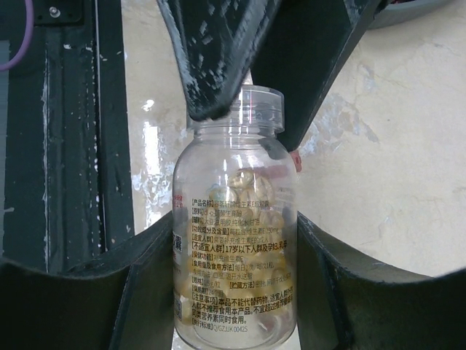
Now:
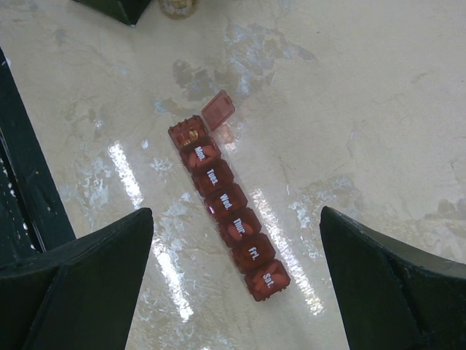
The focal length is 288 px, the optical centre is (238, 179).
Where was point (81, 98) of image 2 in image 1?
[173, 107]
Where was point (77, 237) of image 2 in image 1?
[136, 225]
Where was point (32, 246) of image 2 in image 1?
[98, 217]
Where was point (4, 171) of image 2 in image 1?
[95, 147]
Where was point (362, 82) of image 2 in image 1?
[410, 177]
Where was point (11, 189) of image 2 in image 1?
[95, 164]
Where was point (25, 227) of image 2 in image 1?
[97, 200]
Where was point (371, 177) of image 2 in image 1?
[390, 261]
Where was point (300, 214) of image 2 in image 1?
hidden
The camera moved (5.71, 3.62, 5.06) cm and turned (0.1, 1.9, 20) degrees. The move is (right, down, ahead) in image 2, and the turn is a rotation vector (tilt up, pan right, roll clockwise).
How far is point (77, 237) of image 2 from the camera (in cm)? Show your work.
In image 1: (136, 225)
Lens distortion: small
Without the rotation = (136, 225) rotated by (-0.1, -1.9, -20) degrees = (148, 260)
Disparity in x = 148 - 77 = 71 px
Pixels from centre = 148 - 238 = -90 px
Depth = (focal length × move right - pixels from centre × move ahead) / disparity = (288 × 5.71 - (-90) × 5.06) / 71 = (1644.48 - (-455.4)) / 71 = 2099.88 / 71 = 29.6 cm
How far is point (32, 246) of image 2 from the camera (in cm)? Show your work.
In image 1: (98, 217)
Lens distortion: small
Without the rotation = (98, 217) rotated by (-0.1, -1.9, -20) degrees = (108, 266)
Disparity in x = 108 - 32 = 76 px
Pixels from centre = 108 - 238 = -130 px
Depth = (focal length × move right - pixels from centre × move ahead) / disparity = (288 × 5.71 - (-130) × 5.06) / 76 = (1644.48 - (-657.8)) / 76 = 2302.28 / 76 = 30.3 cm
